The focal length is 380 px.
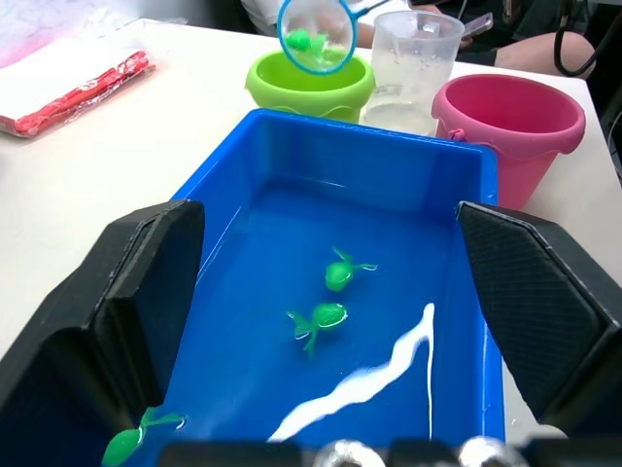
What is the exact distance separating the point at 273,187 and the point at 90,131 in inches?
10.86

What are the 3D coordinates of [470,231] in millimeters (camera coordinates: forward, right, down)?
(90, 39, 1)

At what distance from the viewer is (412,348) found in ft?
0.74

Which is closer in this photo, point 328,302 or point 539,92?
point 328,302

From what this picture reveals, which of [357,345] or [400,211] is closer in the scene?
[357,345]

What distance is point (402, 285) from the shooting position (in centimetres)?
26.3

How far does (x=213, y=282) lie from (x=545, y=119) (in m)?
0.32

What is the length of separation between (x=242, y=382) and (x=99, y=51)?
1.861ft

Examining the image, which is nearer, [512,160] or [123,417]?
[123,417]

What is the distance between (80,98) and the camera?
482 millimetres

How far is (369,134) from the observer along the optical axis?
28.7cm

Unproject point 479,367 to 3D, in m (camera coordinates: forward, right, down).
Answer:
(0.157, 0.073, 0.059)

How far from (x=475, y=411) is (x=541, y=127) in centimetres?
28.7

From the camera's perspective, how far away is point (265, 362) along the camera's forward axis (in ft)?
0.73

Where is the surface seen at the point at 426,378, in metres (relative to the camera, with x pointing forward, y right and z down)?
(0.213, 0.067, 0.086)

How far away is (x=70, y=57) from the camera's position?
1.797 ft

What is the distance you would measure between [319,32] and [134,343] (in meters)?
0.35

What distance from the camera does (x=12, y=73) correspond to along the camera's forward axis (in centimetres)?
51.8

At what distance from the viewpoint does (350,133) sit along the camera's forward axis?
29.1cm

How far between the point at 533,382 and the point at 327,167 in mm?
262

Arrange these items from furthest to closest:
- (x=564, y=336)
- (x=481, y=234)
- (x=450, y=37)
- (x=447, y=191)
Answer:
(x=450, y=37) → (x=447, y=191) → (x=481, y=234) → (x=564, y=336)

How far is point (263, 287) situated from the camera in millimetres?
265

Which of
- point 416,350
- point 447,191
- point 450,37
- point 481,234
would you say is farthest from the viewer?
point 450,37
